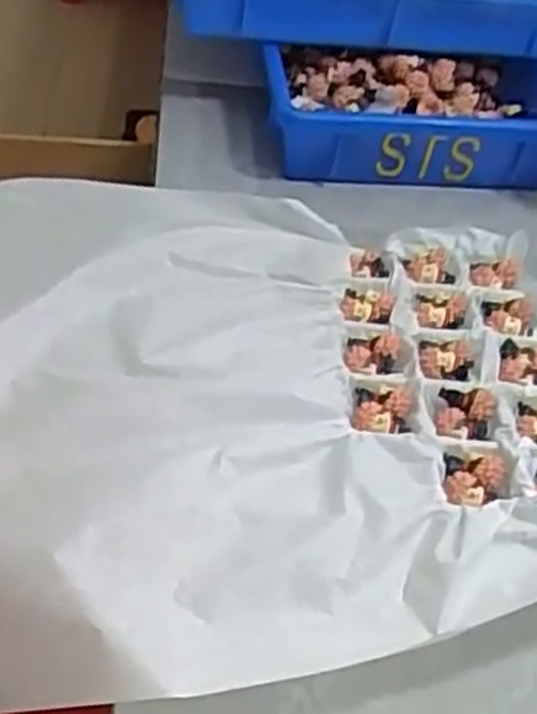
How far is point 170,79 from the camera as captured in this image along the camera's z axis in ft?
2.78

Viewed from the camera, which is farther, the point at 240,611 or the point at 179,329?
the point at 179,329

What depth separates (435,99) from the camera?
0.75 metres

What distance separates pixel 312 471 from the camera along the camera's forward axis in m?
0.44

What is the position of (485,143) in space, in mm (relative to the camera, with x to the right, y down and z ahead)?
(170, -167, 712)

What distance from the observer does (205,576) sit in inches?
15.05

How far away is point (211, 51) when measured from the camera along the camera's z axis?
818 mm

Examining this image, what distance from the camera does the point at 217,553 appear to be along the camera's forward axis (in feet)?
1.28

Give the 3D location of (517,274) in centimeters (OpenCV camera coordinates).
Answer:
(16.9, -5.5, 60.8)

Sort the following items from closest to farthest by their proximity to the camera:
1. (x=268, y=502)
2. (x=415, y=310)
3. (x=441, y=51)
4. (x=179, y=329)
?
1. (x=268, y=502)
2. (x=179, y=329)
3. (x=415, y=310)
4. (x=441, y=51)

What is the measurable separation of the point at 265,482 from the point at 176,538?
5.8 centimetres

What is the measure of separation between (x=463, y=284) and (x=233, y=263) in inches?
6.14

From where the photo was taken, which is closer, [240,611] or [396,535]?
[240,611]

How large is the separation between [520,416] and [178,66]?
52.2cm

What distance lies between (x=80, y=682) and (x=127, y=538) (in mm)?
70

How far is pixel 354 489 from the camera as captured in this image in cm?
43.1

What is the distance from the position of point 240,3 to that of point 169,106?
0.439 ft

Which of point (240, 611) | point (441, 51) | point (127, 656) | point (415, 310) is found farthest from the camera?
point (441, 51)

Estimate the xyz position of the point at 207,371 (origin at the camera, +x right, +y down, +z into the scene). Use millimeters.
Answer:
(-35, 9, 481)

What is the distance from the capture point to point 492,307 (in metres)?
0.57

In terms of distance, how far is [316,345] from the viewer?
51.9cm

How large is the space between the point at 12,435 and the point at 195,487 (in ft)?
0.34

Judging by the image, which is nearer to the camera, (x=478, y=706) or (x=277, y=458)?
(x=478, y=706)
